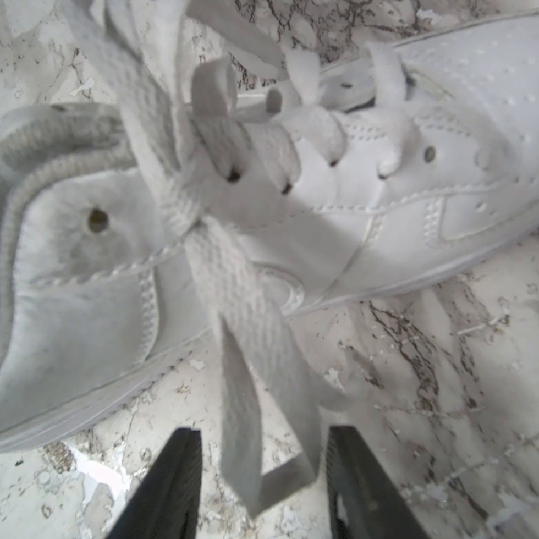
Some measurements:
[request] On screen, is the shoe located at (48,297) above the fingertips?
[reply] Yes
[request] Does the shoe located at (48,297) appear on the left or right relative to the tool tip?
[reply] Left!
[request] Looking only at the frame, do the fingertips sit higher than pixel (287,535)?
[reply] Yes
